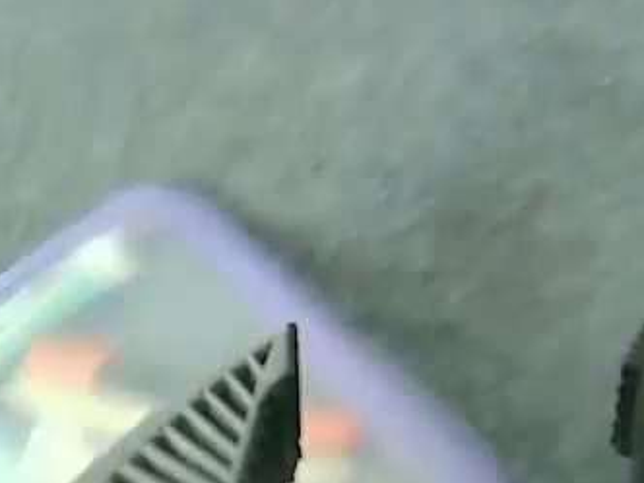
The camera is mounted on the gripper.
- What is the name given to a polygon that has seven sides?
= A polygon with seven sides is called a heptagon.
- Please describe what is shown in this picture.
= A blurry close-up shows dark, ridged gripper fingers above a purple-rimmed container or pouch holding colourful items, on a plain grey surface.
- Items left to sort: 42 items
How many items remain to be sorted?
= 42 items
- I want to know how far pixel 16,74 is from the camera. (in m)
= 0.388
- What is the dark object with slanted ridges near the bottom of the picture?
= A gripper finger
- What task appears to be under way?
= Possibly handling a purple-edged container or its contents
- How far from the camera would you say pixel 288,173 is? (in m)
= 0.359
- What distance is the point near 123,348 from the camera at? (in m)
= 0.336
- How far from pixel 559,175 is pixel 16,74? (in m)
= 0.237
